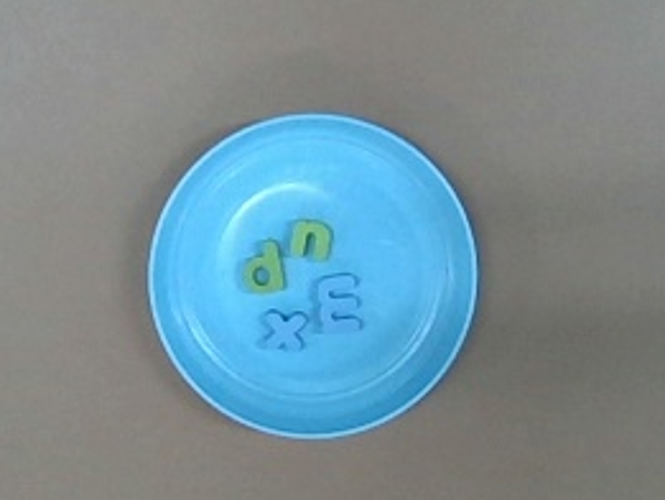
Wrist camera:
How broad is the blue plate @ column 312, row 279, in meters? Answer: 0.199 meters
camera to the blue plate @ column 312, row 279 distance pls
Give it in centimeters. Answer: 62.2 centimeters
